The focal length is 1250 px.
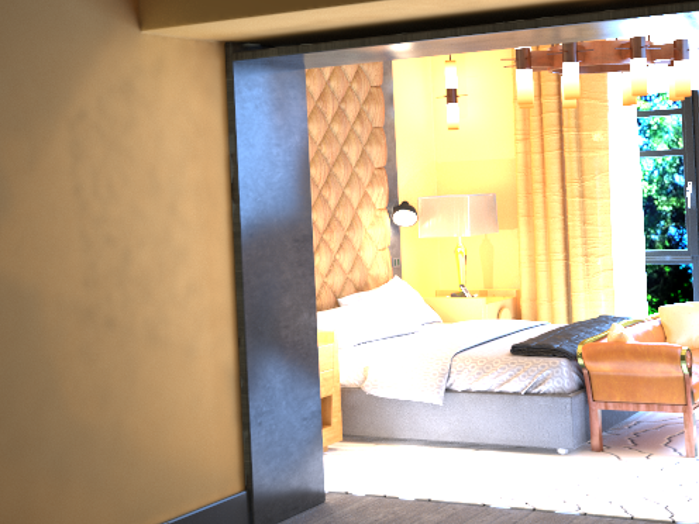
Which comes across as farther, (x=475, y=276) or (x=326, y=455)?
(x=475, y=276)

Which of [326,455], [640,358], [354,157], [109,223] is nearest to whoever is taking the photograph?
[109,223]

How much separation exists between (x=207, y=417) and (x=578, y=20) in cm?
231

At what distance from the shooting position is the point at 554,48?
22.9 ft

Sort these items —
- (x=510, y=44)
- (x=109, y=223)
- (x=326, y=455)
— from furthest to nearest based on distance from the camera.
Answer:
(x=326, y=455), (x=510, y=44), (x=109, y=223)

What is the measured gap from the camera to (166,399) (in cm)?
524

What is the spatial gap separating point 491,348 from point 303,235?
1759mm

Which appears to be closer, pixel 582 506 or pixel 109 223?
pixel 109 223

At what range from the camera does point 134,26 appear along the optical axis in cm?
508

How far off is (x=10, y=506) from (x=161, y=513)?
817mm

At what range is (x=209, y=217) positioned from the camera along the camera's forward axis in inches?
216

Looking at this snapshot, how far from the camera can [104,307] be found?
4.93 metres

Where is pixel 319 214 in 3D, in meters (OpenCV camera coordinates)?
(-0.20, -0.31, 8.25)

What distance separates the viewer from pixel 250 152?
5668 mm

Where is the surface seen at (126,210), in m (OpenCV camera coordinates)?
(-0.88, -0.21, 5.03)

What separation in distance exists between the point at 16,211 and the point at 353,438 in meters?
3.53

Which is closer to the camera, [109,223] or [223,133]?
[109,223]

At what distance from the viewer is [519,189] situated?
9.26m

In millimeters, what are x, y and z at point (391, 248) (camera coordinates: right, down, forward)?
(306, -100, 9135)

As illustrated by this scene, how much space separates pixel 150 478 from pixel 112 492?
0.73 feet

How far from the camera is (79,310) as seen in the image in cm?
482

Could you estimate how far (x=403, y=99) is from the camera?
9426 mm

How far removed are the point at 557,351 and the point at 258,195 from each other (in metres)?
2.12
